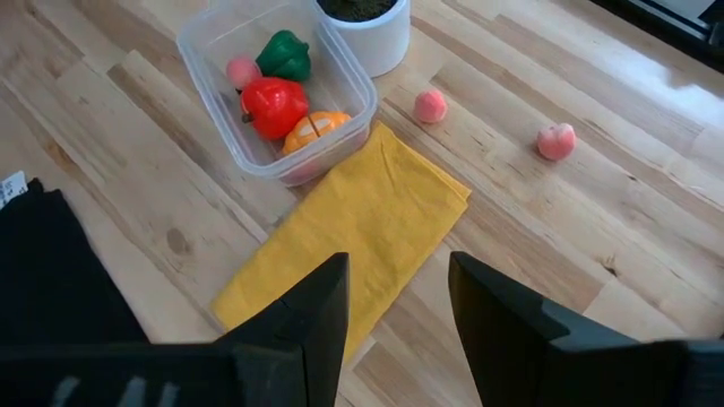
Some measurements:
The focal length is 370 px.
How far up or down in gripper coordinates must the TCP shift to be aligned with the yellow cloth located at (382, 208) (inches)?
Down: 2.6in.
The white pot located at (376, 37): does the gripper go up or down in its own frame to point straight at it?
Up.
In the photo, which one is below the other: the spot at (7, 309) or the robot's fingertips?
The spot at (7, 309).
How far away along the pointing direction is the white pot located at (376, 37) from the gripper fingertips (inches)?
Around 10.5in.
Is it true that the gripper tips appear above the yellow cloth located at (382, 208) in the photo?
No.
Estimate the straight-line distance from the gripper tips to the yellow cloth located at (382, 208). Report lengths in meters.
Around 0.229m.
